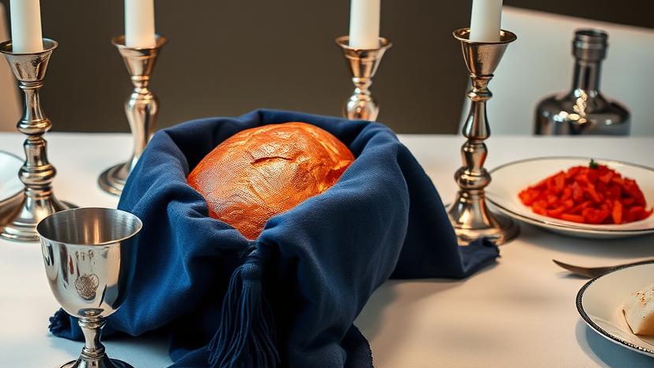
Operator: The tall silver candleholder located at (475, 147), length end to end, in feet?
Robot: Around 0.7 ft
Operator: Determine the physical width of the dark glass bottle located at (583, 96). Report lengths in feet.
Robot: Around 0.4 ft
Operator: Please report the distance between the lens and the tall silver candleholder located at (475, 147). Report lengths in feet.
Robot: Around 4.9 ft
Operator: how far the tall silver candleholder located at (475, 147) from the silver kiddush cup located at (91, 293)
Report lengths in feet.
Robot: Around 1.6 ft
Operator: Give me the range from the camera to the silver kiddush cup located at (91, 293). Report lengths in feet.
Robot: Around 3.8 ft
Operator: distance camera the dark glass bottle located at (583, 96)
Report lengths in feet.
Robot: Around 6.2 ft
